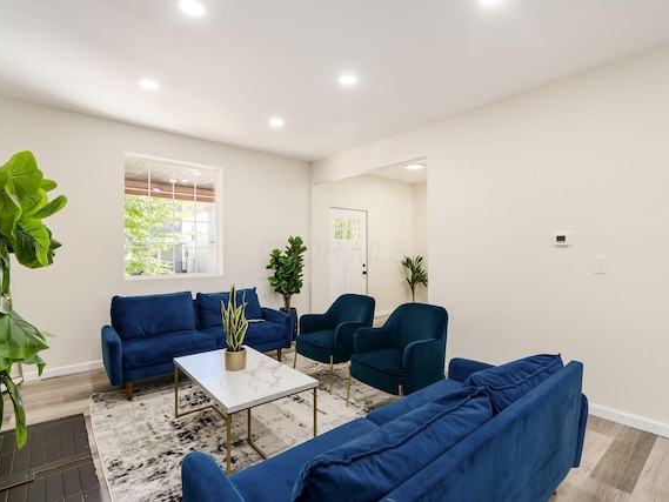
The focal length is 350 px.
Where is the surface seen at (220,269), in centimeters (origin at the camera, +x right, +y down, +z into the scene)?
(-160, 26, 485)

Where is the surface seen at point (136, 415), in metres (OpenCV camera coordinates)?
(-1.57, 1.31, 2.74)

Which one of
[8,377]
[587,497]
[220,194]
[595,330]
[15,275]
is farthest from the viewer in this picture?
[220,194]

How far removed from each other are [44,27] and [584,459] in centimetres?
456

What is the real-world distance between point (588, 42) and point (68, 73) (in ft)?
13.4

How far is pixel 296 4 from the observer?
6.90 ft

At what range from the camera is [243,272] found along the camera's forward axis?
503 centimetres

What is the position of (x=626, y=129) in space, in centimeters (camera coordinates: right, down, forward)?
(223, -92, 266)

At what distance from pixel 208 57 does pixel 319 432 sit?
2927 millimetres

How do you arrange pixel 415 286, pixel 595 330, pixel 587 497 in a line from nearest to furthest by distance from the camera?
pixel 587 497 → pixel 595 330 → pixel 415 286

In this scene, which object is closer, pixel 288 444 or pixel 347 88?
pixel 288 444

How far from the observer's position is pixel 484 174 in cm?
351

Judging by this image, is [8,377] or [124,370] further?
[124,370]

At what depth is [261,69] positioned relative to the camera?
9.37 ft

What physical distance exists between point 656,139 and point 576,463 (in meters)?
2.32

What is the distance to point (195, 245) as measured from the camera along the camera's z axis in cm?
492

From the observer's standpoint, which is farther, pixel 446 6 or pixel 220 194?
pixel 220 194

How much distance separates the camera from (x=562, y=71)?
2.86m

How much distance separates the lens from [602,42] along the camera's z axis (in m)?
2.47

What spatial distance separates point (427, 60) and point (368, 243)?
422 centimetres

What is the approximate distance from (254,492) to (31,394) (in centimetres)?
313

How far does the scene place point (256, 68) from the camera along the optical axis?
284 cm

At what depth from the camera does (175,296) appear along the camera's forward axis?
3.86 m
